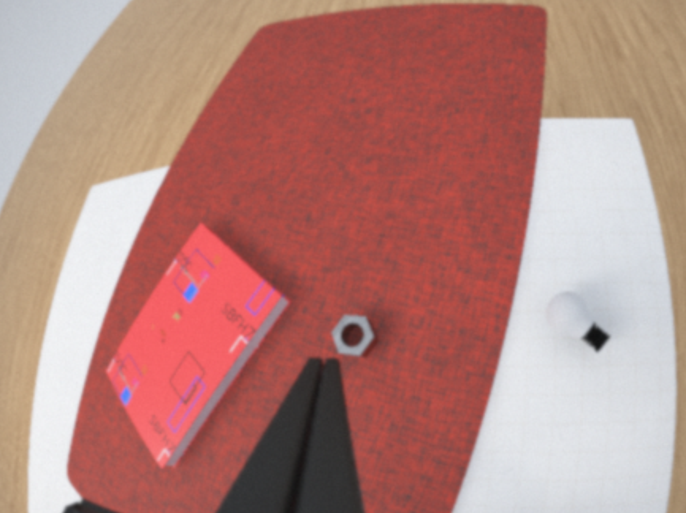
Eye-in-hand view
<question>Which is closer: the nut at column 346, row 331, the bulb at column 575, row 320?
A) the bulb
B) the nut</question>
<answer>A</answer>
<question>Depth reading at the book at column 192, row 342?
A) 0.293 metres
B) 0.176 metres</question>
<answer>A</answer>
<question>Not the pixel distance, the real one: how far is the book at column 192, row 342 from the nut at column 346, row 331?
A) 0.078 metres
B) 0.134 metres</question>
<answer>B</answer>
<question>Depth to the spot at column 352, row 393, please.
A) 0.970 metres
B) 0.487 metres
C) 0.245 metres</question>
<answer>C</answer>
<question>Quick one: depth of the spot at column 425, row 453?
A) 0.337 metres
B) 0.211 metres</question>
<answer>B</answer>
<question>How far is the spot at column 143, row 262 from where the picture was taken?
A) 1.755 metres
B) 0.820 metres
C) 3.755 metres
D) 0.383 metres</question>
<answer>D</answer>
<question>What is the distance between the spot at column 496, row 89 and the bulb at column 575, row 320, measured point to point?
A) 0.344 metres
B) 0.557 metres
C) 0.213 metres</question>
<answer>C</answer>
